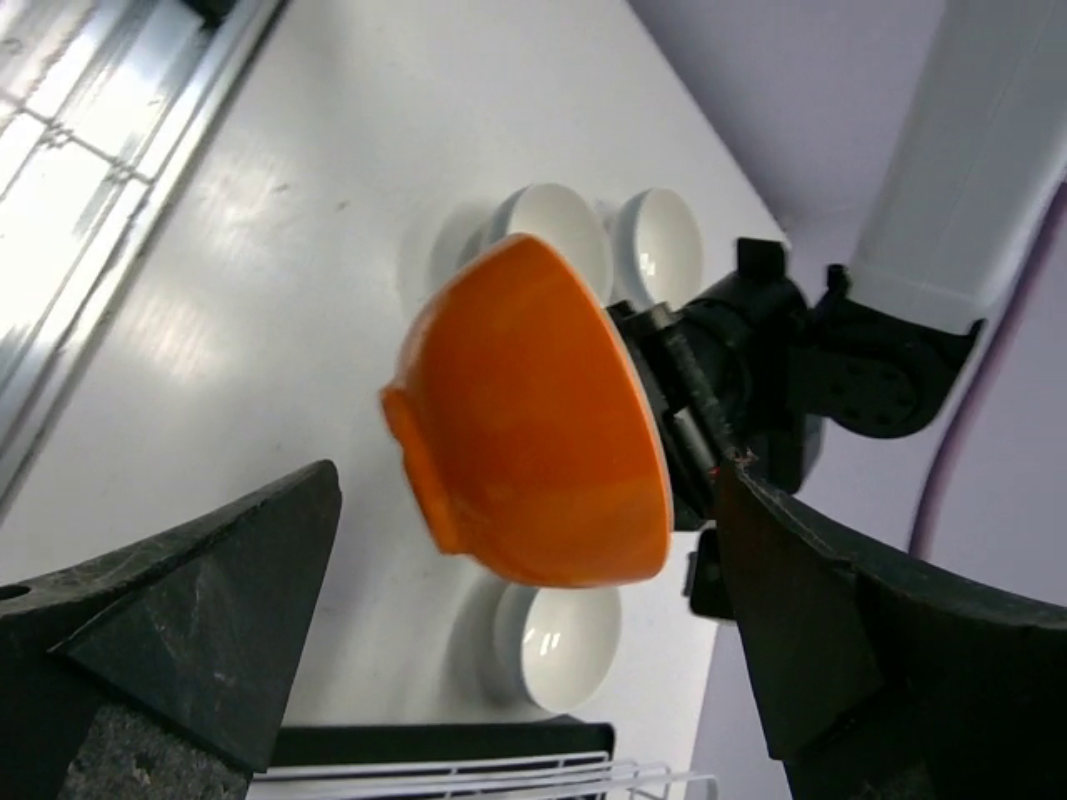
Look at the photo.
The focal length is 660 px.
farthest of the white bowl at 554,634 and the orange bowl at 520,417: The white bowl.
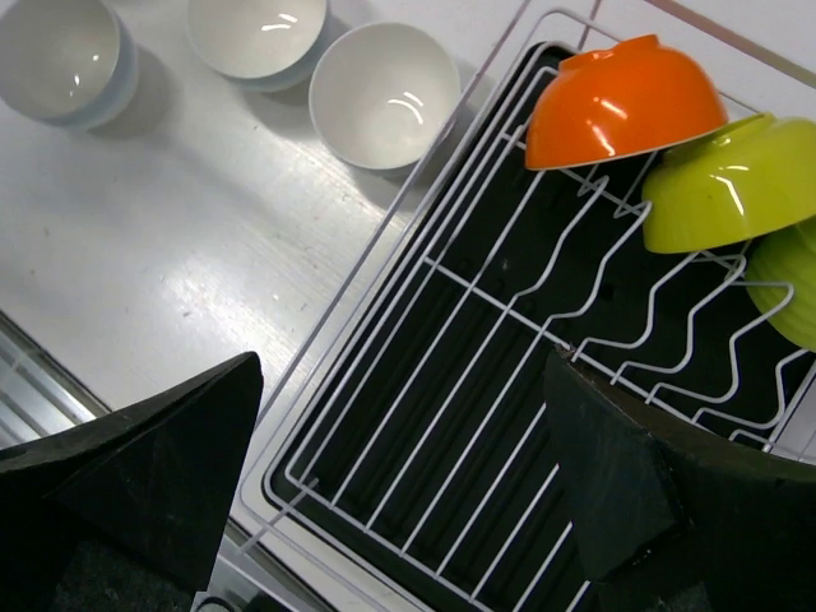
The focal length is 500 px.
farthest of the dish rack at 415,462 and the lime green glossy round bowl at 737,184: The dish rack.
